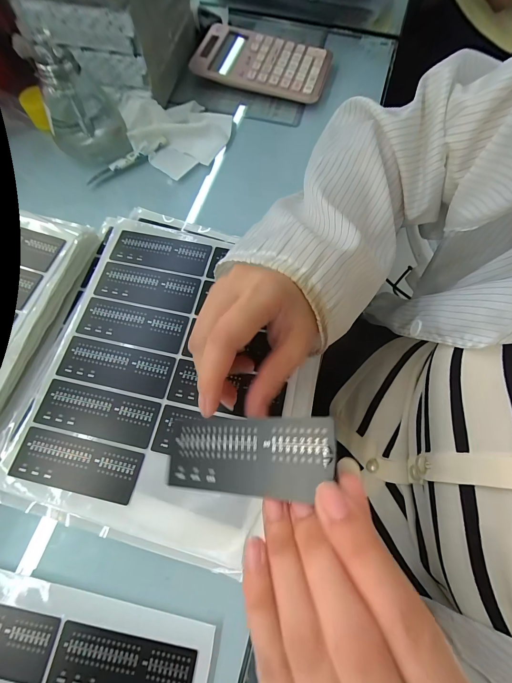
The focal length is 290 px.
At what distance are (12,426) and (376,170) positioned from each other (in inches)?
14.35

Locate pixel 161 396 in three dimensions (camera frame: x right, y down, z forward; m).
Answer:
(-0.077, 0.044, 0.234)

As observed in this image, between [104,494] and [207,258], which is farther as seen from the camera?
[207,258]

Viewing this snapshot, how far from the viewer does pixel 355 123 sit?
0.885ft

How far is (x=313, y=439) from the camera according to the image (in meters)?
0.131

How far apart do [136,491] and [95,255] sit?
22.0cm

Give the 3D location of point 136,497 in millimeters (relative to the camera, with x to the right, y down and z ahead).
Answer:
(-87, 113, 209)

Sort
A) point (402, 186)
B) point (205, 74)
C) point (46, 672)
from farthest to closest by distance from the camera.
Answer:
point (205, 74) > point (402, 186) > point (46, 672)

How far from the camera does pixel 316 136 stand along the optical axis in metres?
0.391

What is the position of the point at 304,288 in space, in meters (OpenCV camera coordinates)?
(0.030, -0.033, 0.180)

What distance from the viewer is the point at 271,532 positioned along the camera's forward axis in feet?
0.402

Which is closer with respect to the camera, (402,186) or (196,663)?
(196,663)

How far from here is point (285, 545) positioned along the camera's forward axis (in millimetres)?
117

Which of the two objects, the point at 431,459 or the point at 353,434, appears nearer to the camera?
the point at 431,459

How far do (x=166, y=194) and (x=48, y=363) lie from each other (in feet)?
0.888

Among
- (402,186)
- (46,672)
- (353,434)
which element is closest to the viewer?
(46,672)

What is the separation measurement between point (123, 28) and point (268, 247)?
29.5cm

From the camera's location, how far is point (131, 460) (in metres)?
0.217

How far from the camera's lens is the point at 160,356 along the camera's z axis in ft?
0.803

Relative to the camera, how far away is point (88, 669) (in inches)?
7.43

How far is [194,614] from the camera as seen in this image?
20.1 centimetres

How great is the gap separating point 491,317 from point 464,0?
94.4 centimetres

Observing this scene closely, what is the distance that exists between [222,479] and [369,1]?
627 mm
